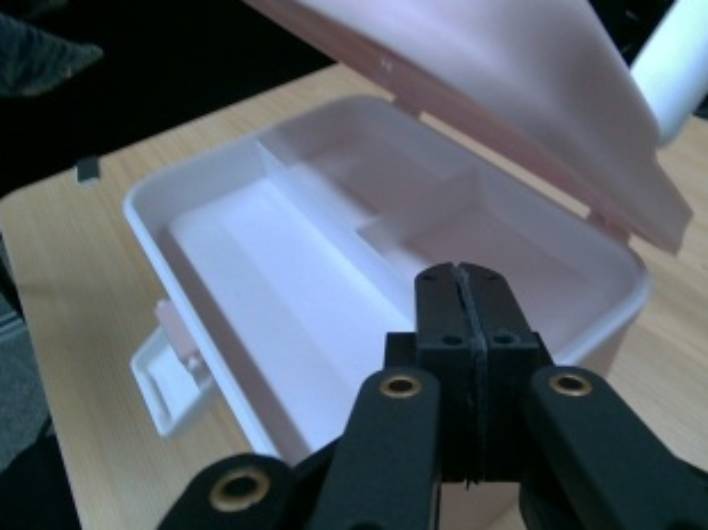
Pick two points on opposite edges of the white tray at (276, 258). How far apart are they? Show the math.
Real span ~ 15.7 cm
Edges: (199, 343), (551, 200)
Span in pixels = sqrt((551 - 199)**2 + (343 - 200)**2) = 380 px
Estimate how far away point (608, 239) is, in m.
0.20
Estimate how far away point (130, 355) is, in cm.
34.1
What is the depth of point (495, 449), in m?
0.08
